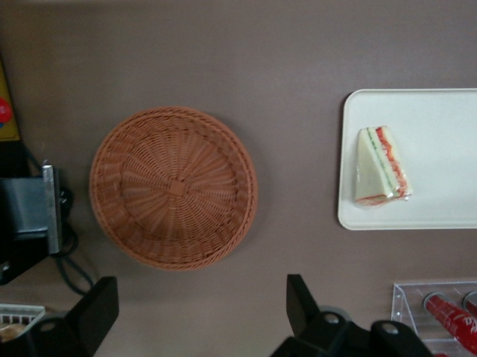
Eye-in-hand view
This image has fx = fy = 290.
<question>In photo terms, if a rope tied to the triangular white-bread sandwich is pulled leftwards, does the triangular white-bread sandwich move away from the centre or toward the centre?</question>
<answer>Toward the centre.</answer>
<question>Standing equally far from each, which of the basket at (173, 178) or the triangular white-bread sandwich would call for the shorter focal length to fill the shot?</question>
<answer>The basket.</answer>
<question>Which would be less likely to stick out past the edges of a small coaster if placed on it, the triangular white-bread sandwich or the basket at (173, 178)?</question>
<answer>The triangular white-bread sandwich.</answer>
